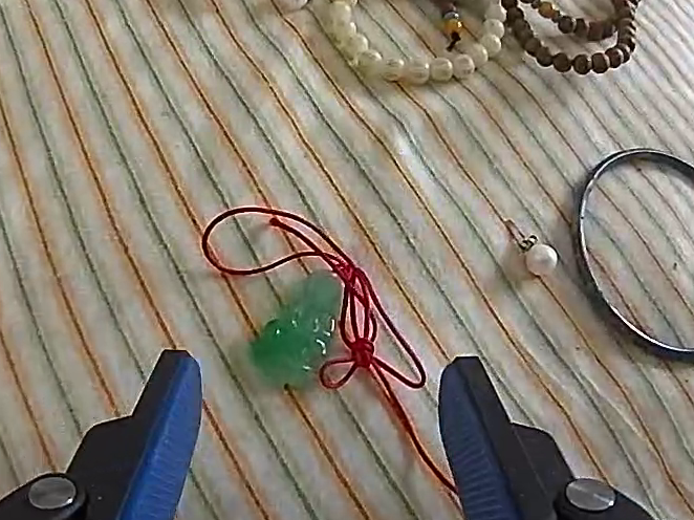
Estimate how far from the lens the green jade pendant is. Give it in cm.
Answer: 14.7 centimeters
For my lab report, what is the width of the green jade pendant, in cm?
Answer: 1.5 centimeters
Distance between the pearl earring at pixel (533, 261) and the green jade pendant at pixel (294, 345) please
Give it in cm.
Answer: 6.8 centimeters
